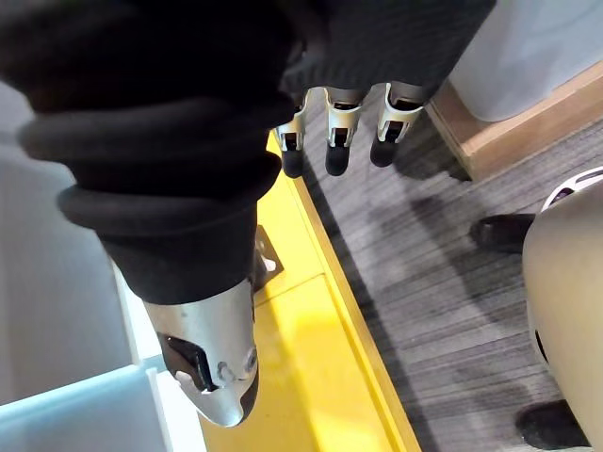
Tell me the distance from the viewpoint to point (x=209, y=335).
69mm.
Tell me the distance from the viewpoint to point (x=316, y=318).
510mm.
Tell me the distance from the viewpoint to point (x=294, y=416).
518mm.
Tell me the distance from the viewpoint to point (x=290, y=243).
550mm.
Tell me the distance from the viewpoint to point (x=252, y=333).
83mm.
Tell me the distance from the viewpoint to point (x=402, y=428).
471mm.
